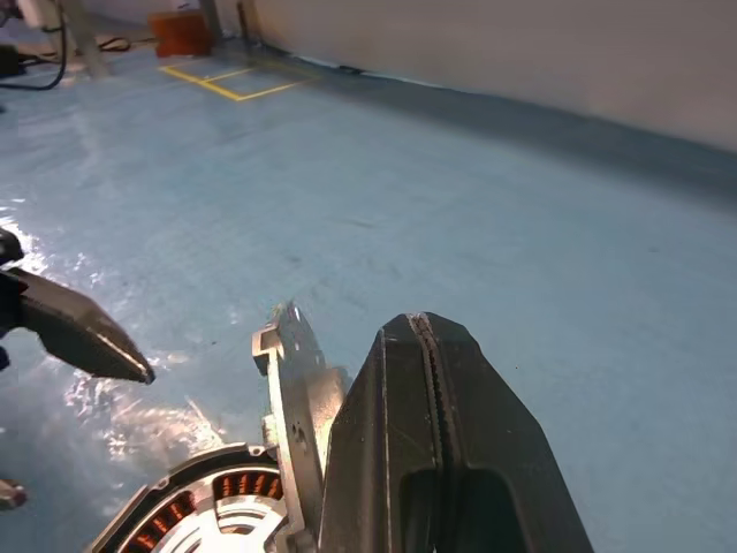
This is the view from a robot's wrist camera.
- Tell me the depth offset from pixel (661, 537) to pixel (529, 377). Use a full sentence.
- Along the optical axis, pixel (529, 377) is offset behind pixel (661, 537) by 2.4 inches.
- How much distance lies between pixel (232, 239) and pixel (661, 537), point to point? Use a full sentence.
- The vector from pixel (232, 239) to pixel (661, 537) has a length of 12.6 inches.
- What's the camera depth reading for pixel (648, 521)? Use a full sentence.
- Pixel (648, 521) sits 7.1 inches from the camera.
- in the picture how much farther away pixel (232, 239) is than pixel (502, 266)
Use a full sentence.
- The distance from the camera to pixel (232, 239) exceeds that to pixel (502, 266) by 2.2 inches.
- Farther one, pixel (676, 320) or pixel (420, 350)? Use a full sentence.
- Between pixel (676, 320) and pixel (420, 350), the more distant from the lens is pixel (676, 320).
